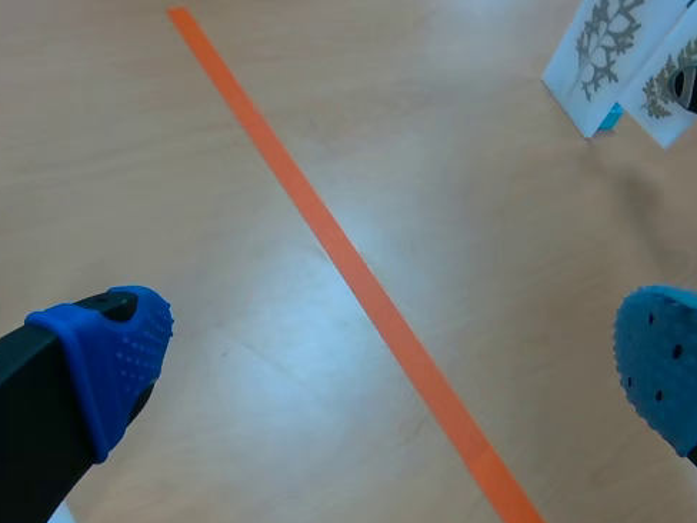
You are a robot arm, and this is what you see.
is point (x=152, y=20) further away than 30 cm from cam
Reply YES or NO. YES
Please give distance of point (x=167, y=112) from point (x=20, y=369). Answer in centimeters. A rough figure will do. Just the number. 39
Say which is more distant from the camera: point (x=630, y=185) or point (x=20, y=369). point (x=630, y=185)
